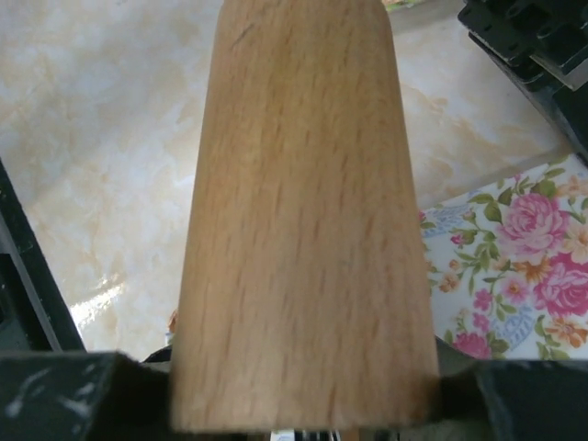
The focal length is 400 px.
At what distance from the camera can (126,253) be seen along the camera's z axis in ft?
0.876

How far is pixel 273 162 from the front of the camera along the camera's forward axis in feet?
0.237

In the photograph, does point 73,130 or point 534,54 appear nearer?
point 534,54

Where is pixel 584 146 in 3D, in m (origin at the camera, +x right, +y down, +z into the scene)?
(0.123, -0.031, 0.157)

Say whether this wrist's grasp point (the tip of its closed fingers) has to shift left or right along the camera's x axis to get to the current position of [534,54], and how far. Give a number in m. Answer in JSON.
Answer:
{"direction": "right", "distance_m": 0.067}

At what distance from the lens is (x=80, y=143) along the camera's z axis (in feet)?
0.944

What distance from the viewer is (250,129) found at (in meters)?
0.078

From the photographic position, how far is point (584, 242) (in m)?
0.178

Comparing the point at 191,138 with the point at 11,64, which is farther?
the point at 11,64

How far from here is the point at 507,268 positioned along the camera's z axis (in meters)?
0.188

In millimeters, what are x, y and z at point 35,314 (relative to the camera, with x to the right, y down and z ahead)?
(-183, 67, 296)

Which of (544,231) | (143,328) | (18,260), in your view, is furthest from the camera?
(18,260)

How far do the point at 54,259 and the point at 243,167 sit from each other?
0.871 feet

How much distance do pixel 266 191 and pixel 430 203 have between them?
157 millimetres

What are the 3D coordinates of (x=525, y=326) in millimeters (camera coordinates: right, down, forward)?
(112, 52, 183)

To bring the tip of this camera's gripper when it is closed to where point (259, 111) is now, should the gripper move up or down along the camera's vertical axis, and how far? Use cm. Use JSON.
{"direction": "up", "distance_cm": 4.3}

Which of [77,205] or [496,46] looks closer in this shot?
[496,46]

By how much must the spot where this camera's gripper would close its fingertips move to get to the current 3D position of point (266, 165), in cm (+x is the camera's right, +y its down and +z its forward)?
(-1.3, -3.1, -7.7)

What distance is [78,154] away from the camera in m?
0.287

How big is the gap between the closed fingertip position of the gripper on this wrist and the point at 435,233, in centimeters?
8.6

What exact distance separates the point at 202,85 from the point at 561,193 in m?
0.216

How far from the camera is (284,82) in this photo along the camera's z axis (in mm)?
82

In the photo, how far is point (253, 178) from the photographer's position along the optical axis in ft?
0.234

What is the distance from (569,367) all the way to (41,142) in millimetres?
343

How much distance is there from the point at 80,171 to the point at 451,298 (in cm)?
25.4

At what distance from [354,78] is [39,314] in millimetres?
302

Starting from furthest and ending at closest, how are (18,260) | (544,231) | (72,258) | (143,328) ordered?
1. (18,260)
2. (72,258)
3. (143,328)
4. (544,231)
